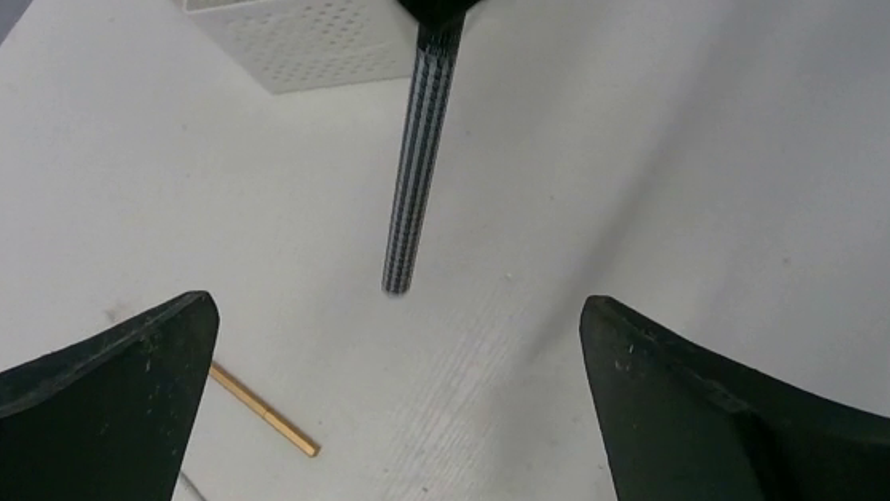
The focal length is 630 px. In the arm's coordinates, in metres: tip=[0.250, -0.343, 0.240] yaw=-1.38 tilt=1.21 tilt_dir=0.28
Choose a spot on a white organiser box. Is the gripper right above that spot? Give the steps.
White organiser box: pixel (348, 34)
Spot straight below the gripper: (503, 383)
Gap right in the picture ≈ -0.077 m
Gap up in the picture ≈ 0.197 m
Picture right, in the arm's axes = (cos(yaw), sin(yaw)) = (cos(-1.38), sin(-1.38)) = (0.190, -0.982)
Picture up, in the arm's axes = (-sin(yaw), cos(yaw)) = (0.982, 0.190)
Move = gap right · picture right + gap up · picture up = -0.077 · (0.190, -0.982) + 0.197 · (0.982, 0.190) = (0.179, 0.113) m
Goal = tip + move = (0.250, -0.343) + (0.179, 0.113) = (0.429, -0.230) m
Distance to move = √(0.179² + 0.113²) = 0.212 m
Lined up (within 0.02 m)? 0.212 ≥ 0.02, so no
